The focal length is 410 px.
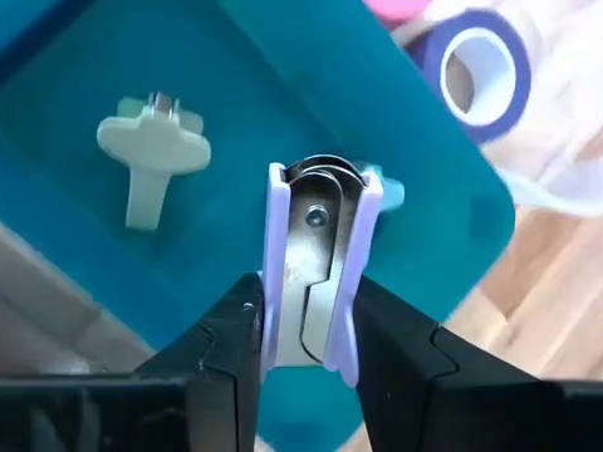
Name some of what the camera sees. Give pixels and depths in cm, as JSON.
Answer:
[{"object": "teal bin", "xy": [240, 151], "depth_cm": 18.7}]

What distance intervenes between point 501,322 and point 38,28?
0.279 m

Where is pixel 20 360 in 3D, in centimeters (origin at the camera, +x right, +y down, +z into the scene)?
(-11.9, 5.7, 16.0)

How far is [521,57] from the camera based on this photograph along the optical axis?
205 mm

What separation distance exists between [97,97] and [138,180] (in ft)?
0.162

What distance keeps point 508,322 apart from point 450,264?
11.5cm

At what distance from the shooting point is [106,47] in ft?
0.531

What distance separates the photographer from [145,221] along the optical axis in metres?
0.156

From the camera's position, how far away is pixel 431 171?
172mm

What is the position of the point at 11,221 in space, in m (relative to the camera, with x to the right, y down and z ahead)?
(-0.079, -0.001, 0.104)

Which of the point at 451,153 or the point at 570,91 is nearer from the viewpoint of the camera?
the point at 451,153

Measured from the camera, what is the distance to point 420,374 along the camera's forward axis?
0.207 feet

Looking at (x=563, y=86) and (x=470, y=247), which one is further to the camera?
(x=563, y=86)

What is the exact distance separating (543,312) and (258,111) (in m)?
0.214

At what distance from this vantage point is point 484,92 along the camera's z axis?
0.218m

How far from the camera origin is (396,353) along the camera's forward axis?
0.071 metres

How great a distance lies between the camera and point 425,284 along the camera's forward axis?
6.71 inches

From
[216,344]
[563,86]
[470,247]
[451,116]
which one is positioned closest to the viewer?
[216,344]
